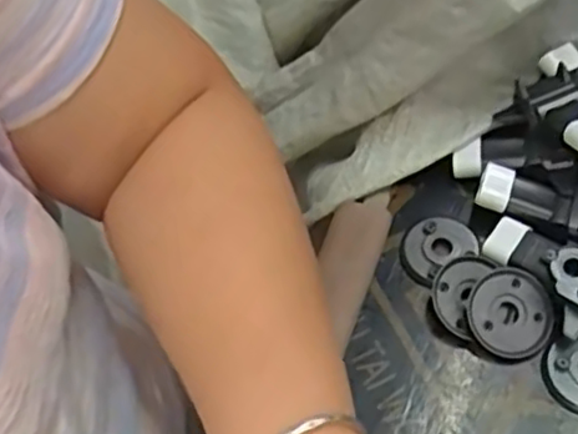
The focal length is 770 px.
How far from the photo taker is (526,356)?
0.363 m

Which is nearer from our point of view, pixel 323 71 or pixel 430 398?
pixel 430 398

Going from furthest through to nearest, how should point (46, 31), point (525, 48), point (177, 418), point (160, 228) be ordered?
point (525, 48) → point (177, 418) → point (160, 228) → point (46, 31)

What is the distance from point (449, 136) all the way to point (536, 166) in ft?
0.163

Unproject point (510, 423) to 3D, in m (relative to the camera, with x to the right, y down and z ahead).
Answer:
(0.102, 0.095, 0.348)

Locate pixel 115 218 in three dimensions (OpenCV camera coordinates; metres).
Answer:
(-0.071, 0.001, 0.321)

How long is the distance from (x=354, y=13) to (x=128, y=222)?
183 millimetres

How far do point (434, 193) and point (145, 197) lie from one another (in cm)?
18.0

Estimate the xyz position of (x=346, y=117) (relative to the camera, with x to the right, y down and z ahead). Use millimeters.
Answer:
(33, -56, 435)

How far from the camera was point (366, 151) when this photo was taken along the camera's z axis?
1.401 ft

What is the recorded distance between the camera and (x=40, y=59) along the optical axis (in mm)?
275

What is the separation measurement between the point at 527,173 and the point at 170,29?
198 mm

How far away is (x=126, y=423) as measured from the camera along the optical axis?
36.1cm

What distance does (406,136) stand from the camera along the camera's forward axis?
41.9cm

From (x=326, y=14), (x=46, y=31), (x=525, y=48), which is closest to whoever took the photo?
(x=46, y=31)

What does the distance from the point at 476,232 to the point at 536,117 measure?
0.069 meters

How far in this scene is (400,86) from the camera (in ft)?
1.349

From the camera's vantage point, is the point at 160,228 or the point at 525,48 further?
the point at 525,48

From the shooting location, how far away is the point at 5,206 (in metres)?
0.285

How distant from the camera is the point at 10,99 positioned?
27.9cm

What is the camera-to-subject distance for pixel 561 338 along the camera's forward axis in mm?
364

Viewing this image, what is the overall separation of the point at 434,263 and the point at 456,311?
29 millimetres

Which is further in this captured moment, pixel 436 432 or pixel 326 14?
pixel 326 14
